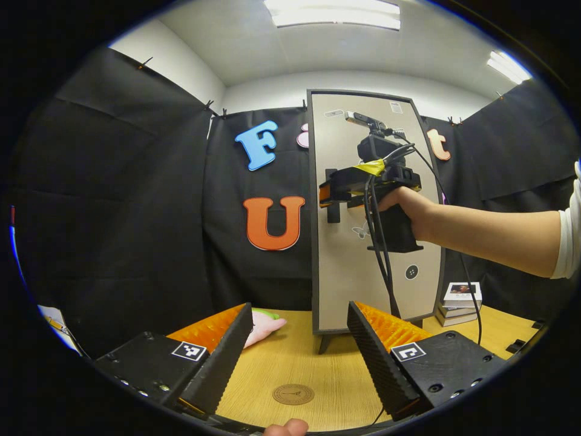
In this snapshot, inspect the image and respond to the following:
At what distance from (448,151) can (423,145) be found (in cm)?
74.9

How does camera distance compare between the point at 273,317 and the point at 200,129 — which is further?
the point at 200,129

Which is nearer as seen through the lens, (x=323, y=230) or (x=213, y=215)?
(x=323, y=230)

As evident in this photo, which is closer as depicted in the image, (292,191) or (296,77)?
(292,191)

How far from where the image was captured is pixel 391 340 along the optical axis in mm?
80

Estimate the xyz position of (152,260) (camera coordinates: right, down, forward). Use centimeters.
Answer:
(-61.3, 20.7, 67.6)

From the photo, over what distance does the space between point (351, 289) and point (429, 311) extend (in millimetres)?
293

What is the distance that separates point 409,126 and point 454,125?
2.997 ft

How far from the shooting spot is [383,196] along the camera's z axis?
10.96 inches

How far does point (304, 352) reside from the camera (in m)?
0.51

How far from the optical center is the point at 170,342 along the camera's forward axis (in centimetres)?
6.8

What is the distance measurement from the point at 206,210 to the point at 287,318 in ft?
2.46

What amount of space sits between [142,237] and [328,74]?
208.6cm

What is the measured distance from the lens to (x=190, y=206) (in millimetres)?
903

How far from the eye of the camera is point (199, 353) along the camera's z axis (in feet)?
0.21

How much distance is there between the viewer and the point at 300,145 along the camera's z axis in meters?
1.02

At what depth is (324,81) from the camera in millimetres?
1375

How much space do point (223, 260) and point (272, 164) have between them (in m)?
0.65

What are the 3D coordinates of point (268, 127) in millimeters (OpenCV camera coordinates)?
(-143, -622, 1056)

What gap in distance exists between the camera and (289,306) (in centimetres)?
93.5

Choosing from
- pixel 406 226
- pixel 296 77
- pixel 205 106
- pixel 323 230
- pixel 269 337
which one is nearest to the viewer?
pixel 406 226

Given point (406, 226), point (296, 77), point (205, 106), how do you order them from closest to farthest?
point (406, 226) < point (205, 106) < point (296, 77)

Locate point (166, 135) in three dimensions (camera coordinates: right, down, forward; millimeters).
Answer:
(-618, -454, 731)
